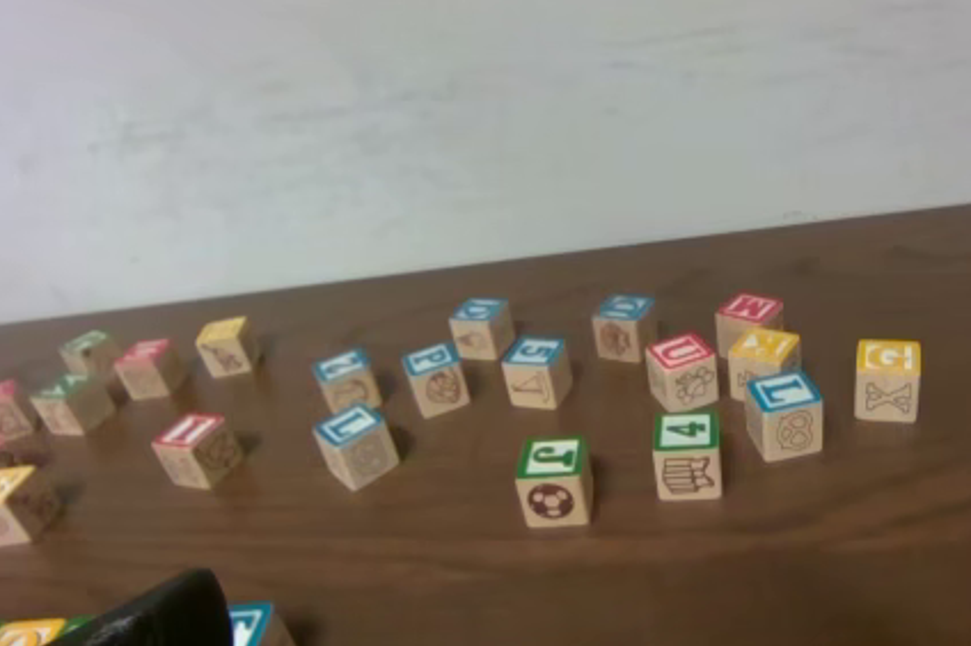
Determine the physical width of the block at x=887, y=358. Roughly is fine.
It's about 29 mm across.
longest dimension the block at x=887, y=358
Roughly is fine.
Somewhere around 41 mm.
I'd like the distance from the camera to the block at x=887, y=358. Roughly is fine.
372 mm, roughly.
